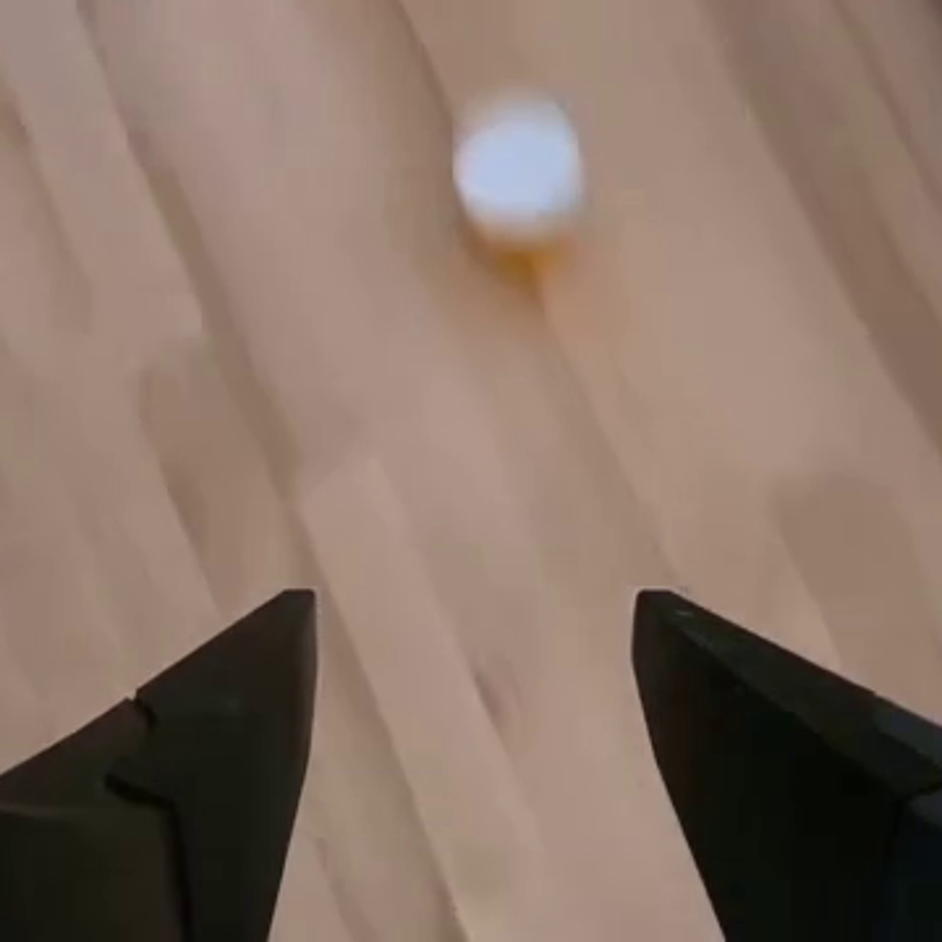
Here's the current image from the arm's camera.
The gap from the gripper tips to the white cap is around 228 mm.
